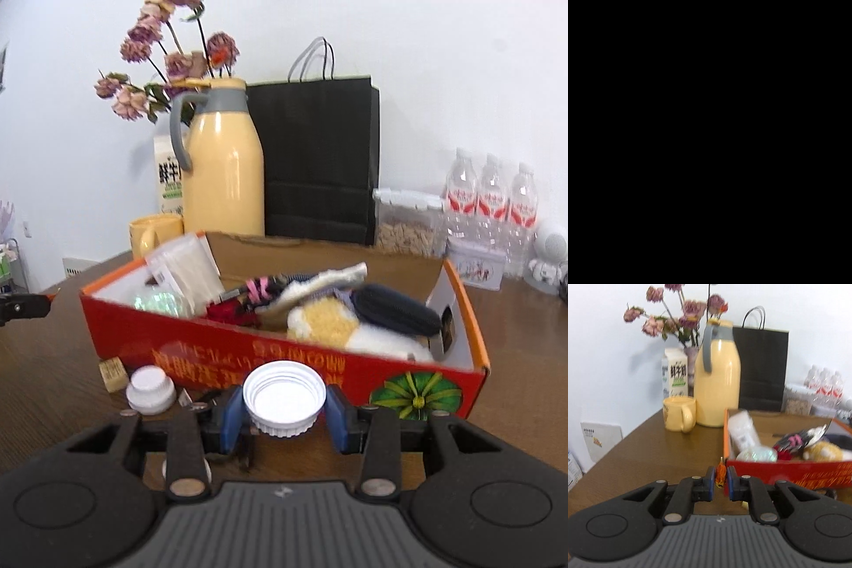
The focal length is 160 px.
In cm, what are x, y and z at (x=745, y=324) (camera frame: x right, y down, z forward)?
(14.1, -42.5, 57.2)

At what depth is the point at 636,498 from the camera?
76 millimetres

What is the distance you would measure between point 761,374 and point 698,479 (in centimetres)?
53.1

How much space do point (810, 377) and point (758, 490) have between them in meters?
0.70

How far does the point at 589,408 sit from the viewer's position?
865mm

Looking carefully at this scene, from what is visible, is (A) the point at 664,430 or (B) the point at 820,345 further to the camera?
(B) the point at 820,345

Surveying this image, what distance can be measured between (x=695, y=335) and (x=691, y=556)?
611 mm

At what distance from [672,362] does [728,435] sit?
359 millimetres

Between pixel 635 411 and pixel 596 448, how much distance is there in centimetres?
51.3

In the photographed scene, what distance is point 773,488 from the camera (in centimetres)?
8.8

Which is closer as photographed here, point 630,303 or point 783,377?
point 783,377

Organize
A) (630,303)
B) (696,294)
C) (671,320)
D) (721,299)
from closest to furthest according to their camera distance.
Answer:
1. (721,299)
2. (671,320)
3. (696,294)
4. (630,303)

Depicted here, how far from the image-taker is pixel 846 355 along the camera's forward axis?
516 millimetres

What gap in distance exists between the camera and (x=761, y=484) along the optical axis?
87 millimetres

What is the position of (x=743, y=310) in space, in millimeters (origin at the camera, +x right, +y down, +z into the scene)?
(133, -486, 550)

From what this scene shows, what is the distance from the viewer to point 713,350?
410mm

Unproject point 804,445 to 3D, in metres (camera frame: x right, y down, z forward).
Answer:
(0.185, 0.039, 0.282)

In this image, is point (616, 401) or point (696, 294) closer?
point (696, 294)

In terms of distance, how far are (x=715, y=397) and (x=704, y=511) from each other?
316mm

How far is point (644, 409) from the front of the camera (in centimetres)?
79.7

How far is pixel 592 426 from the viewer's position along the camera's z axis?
2.967 feet

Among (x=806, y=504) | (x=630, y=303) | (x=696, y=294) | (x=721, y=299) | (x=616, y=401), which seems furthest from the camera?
(x=616, y=401)

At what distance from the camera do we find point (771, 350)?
0.50 m
